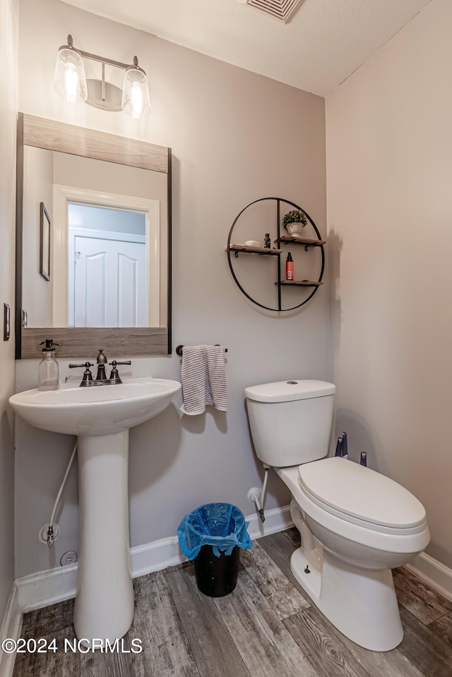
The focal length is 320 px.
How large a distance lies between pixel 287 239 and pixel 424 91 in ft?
2.67

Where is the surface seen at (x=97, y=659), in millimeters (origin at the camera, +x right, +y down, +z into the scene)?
(-421, 1050, 1060)

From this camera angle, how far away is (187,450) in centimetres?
153

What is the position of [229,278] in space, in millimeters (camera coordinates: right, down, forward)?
(19, -302, 1625)

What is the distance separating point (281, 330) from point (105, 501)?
1.14 m

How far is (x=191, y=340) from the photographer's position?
60.5 inches

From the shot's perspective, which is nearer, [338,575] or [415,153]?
[338,575]

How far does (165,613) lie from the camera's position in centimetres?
122

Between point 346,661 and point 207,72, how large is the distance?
2451mm

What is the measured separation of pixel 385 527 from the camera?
0.99 metres

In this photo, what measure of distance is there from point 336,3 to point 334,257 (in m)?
1.09

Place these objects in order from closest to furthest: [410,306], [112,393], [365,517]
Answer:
[365,517], [112,393], [410,306]

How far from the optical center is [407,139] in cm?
145

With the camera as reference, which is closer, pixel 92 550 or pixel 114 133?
pixel 92 550

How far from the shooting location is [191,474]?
60.6 inches

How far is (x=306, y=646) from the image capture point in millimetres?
1093

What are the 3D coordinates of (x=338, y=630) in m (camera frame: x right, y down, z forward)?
(0.40, 1.03, 1.14)

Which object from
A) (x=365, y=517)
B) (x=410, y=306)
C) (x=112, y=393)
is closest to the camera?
(x=365, y=517)

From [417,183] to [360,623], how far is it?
5.67ft

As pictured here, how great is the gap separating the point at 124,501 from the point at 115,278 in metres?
0.88

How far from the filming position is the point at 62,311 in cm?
131

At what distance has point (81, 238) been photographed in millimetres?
1331

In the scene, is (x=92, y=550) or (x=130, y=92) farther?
(x=130, y=92)
